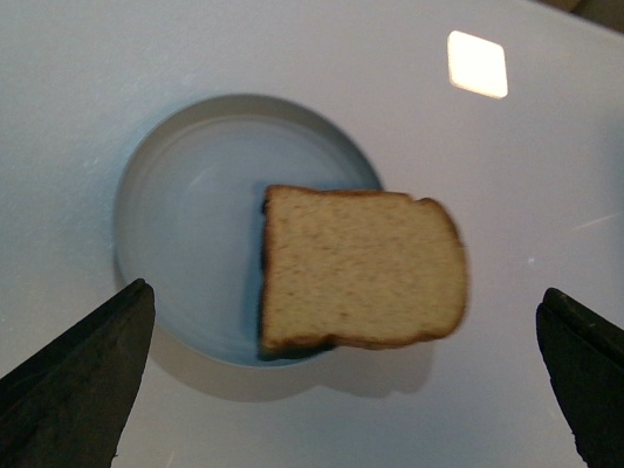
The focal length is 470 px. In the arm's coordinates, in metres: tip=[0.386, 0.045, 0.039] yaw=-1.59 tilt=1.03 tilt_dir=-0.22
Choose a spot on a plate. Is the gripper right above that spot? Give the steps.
Plate: pixel (190, 214)
Spot straight below the gripper: (195, 389)
Error right in the image ≈ -0.016 m
Error up in the image ≈ 0.114 m
Image right, in the arm's axes = (cos(yaw), sin(yaw)) = (cos(-1.59), sin(-1.59)) = (-0.019, -1.000)
Image up, in the arm's axes = (-sin(yaw), cos(yaw)) = (1.000, -0.019)
Move = error right * image right + error up * image up = -0.016 * (-0.019, -1.000) + 0.114 * (1.000, -0.019) = (0.114, 0.014) m
New position = tip + move = (0.386, 0.045) + (0.114, 0.014) = (0.500, 0.059) m
Distance to move = sqrt(0.114^2 + 0.014^2) = 0.115 m
Lined up (within 0.02 m)? 0.115 >= 0.02, so no
